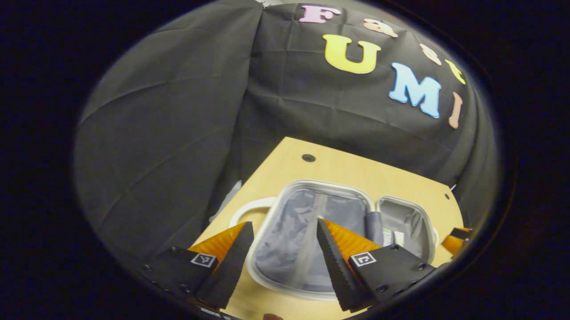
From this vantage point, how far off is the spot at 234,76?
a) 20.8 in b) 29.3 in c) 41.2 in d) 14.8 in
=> b)
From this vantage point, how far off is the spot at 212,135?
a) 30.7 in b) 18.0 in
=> a)
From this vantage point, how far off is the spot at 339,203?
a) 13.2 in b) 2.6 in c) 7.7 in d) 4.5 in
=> a)
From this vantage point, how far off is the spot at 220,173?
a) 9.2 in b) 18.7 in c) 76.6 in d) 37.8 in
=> d)
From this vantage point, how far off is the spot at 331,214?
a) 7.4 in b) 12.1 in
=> b)
